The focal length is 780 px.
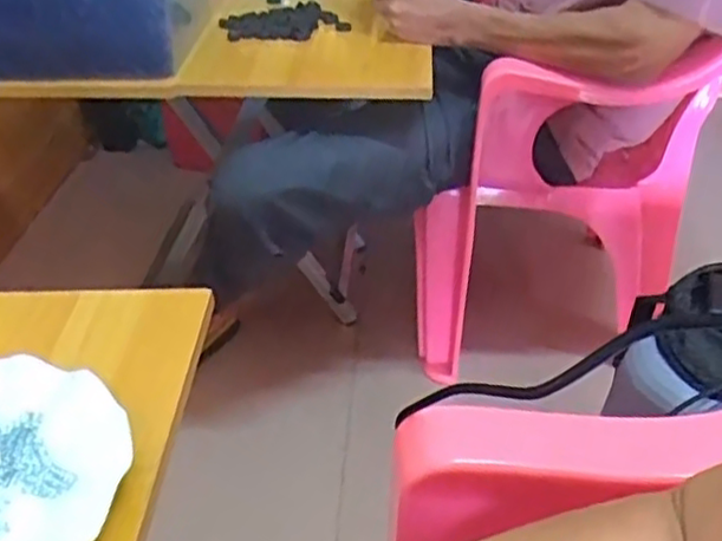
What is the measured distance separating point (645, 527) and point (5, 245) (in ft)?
5.773

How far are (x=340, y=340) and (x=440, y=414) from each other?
0.910 m

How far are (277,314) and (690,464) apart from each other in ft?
3.061

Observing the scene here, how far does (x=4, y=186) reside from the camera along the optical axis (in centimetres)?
171.9

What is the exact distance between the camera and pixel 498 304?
1290 mm

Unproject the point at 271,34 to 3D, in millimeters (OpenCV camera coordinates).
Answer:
(-117, -309, 1021)

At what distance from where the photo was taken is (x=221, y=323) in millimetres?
1312

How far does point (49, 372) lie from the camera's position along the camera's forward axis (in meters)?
0.487

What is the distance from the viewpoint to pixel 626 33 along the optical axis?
0.848 metres

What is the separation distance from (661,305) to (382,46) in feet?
1.594

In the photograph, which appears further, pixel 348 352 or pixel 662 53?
pixel 348 352

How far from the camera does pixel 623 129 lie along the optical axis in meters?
1.038

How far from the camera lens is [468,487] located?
0.442 meters

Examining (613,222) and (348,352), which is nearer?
(613,222)

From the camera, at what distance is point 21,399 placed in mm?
478

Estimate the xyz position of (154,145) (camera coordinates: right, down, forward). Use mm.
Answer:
(-505, -305, 1928)

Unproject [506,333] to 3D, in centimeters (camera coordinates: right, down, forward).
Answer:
(24.7, 10.7, 131.3)

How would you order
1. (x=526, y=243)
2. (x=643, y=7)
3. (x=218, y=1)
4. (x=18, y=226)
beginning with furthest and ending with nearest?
(x=18, y=226), (x=526, y=243), (x=218, y=1), (x=643, y=7)

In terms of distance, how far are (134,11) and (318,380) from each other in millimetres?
640

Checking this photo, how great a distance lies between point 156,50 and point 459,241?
0.489 m

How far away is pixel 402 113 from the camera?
93.8 cm

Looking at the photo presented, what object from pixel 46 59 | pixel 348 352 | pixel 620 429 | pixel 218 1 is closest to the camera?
pixel 620 429

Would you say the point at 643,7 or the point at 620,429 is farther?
the point at 643,7
